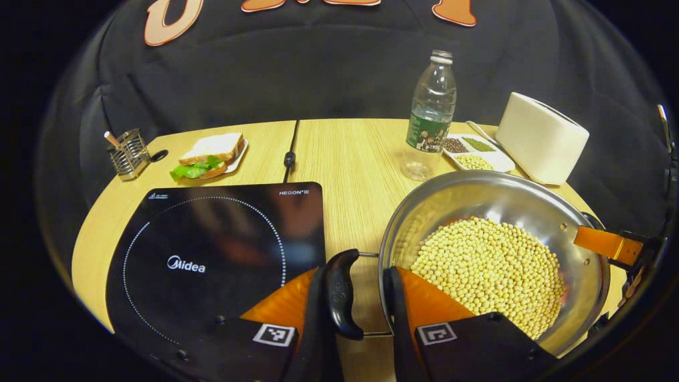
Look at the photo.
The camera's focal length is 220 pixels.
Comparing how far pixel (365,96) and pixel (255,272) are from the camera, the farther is pixel (365,96).
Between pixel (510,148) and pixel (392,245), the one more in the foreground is pixel (392,245).
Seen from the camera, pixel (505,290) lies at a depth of 15.9 cm.
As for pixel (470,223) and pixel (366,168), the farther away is pixel (366,168).
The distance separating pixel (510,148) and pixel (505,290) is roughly 35.5 cm.
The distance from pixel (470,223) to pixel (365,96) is 43.4 cm.
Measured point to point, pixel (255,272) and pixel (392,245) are 12.4 cm apart.
